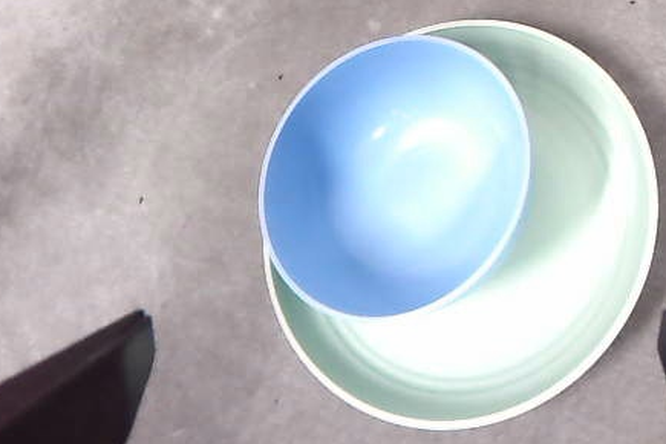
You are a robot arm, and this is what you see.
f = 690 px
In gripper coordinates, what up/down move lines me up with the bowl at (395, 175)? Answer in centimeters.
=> The gripper's vertical error to the bowl at (395, 175), expressed in its own frame, is 6.8 centimeters down.
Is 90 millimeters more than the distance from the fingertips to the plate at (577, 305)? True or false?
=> false
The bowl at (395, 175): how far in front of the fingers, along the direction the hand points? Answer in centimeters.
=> Something like 24.2 centimeters.
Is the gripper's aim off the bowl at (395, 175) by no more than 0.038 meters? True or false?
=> false
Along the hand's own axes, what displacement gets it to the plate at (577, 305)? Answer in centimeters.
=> Move 7.7 centimeters to the right, 10.1 centimeters down and 16.5 centimeters forward.
